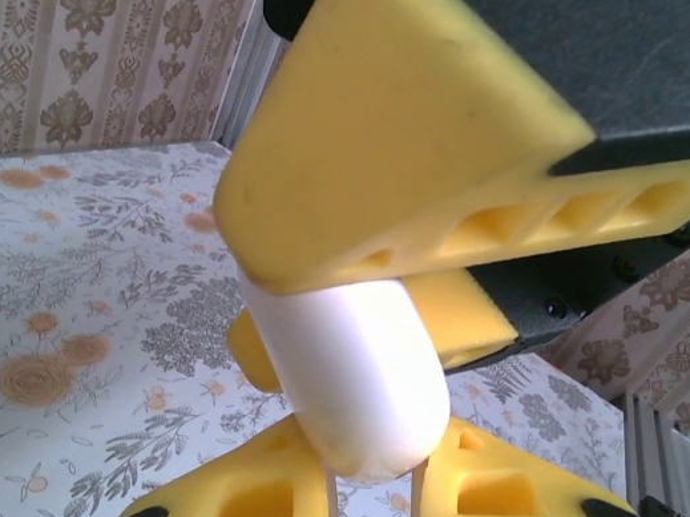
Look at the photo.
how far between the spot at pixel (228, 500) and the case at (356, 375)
approx 2.5 centimetres
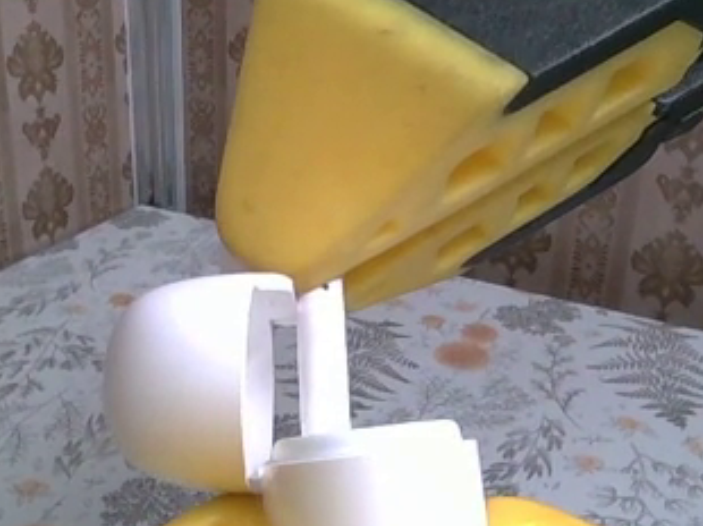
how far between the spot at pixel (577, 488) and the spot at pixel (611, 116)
approx 44.1 centimetres
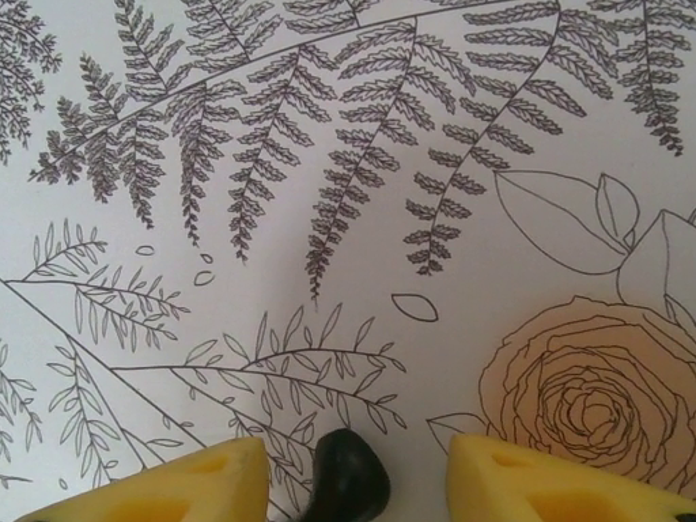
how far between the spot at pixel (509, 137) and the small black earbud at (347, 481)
approx 6.7 centimetres
